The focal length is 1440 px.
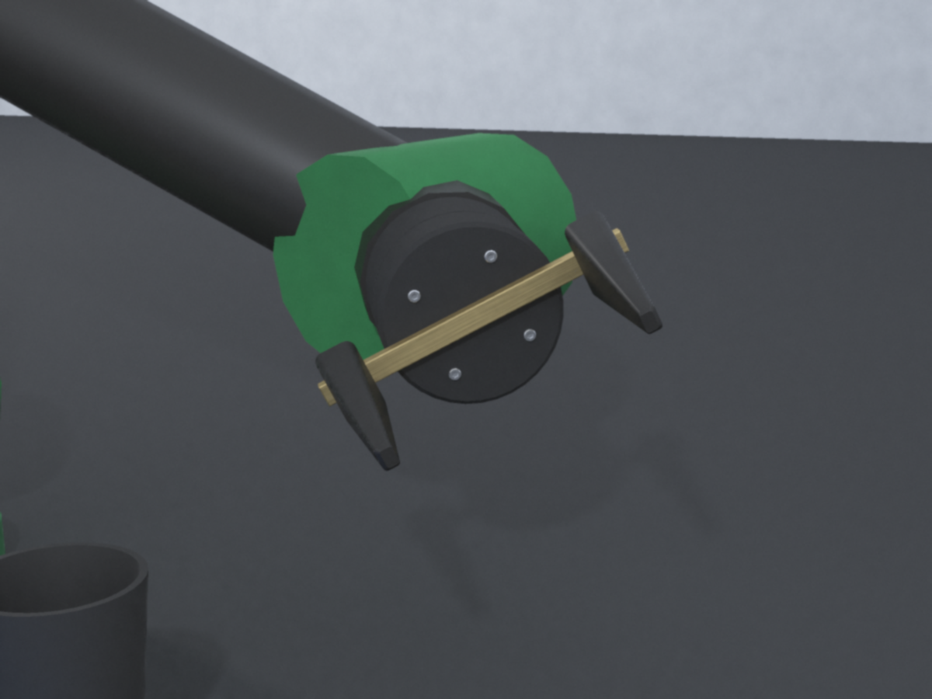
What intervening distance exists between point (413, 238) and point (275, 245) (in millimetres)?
140

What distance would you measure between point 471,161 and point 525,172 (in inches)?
1.26

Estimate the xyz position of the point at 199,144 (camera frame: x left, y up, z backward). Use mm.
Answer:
(125, 97, -677)

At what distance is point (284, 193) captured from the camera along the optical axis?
2.205 feet

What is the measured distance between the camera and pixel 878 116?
113.00 inches

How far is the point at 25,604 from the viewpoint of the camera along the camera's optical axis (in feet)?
1.81

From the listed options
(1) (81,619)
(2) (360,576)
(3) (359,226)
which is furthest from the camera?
(2) (360,576)

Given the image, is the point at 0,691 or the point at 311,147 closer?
the point at 0,691

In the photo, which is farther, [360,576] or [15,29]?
[360,576]

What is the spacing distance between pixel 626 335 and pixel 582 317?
86mm

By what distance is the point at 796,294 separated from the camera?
1485mm

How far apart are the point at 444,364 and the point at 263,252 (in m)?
1.24

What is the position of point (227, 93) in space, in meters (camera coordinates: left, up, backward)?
(0.113, 0.121, -0.679)

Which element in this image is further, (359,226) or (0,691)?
(359,226)

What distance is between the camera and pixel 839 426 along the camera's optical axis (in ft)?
3.43

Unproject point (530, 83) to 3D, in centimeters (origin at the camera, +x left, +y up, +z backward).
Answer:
(-14.2, 59.0, -318.5)

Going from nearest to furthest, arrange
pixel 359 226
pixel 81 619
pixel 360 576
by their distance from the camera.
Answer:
pixel 81 619 → pixel 359 226 → pixel 360 576

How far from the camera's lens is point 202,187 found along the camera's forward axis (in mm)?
688

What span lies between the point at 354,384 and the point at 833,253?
1.28m

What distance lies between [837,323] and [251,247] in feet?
2.56

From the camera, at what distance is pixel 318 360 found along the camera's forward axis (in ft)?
1.83

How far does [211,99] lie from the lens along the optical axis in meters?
0.68

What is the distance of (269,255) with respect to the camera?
1755 mm
